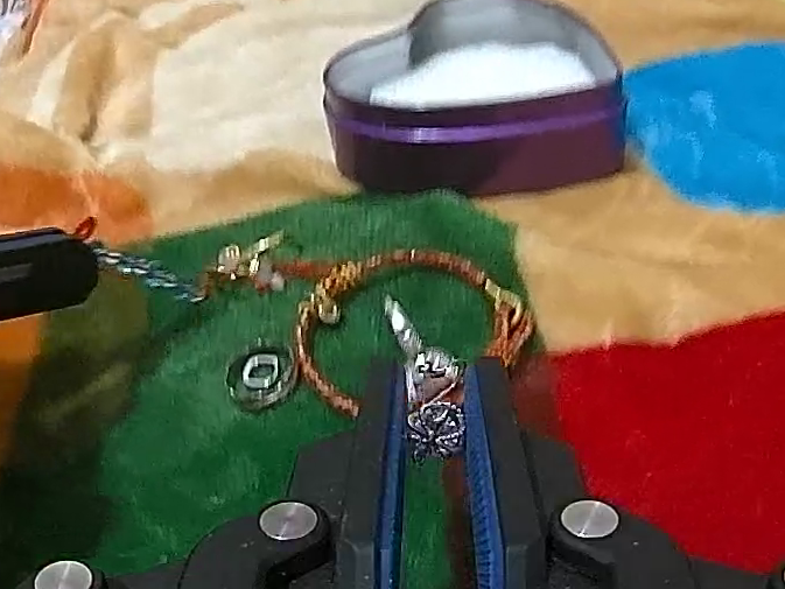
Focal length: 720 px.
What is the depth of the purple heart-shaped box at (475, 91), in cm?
23.0
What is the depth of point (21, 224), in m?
0.254
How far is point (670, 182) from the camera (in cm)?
22.1
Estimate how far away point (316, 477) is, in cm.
9.0
